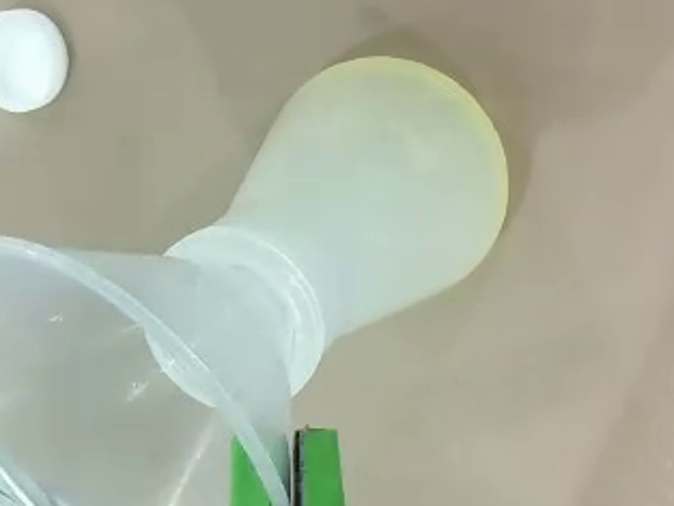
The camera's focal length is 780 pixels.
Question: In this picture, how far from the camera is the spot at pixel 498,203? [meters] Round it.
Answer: around 0.31 m

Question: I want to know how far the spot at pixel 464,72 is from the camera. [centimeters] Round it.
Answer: around 31 cm

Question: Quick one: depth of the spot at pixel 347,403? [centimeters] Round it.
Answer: around 38 cm

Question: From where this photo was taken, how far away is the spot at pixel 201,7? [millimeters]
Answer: around 340 mm

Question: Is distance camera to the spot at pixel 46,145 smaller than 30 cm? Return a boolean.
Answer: false

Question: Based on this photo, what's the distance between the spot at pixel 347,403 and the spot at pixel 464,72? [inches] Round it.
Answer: around 7 in

